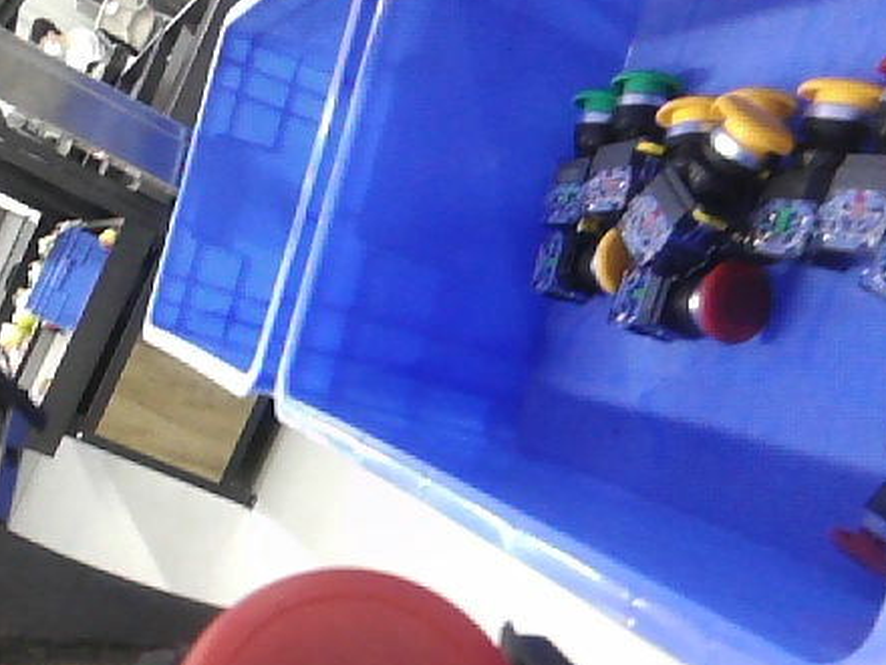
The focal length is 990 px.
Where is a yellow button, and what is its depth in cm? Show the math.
Location: (758, 127)
Opposite edges: (715, 102), (790, 152)
Apparent size = √((790 − 715)² + (152 − 102)²) = 90 px
True size ≈ 4.0 cm
Distance from the camera = focal length × true size / apparent size = 990 × 4.0 / 90 = 44.0 cm
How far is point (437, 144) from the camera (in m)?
0.57
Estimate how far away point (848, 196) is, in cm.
40.3
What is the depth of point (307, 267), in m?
0.57
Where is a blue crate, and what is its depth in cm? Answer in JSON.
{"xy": [290, 47], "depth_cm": 94.5}
